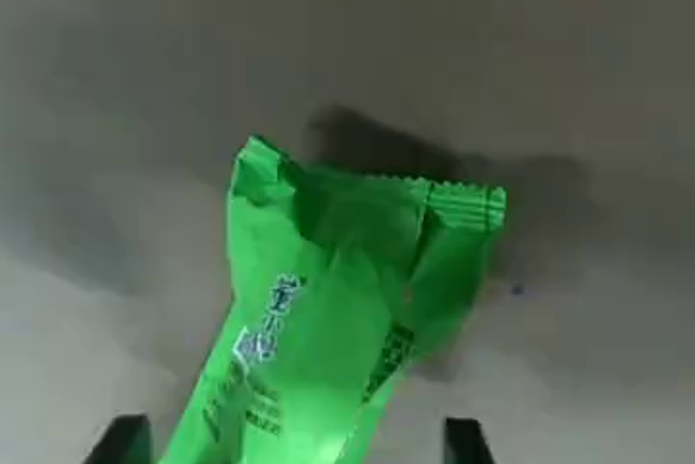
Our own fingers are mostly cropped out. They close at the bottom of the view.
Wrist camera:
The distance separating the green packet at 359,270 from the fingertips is 43 millimetres.
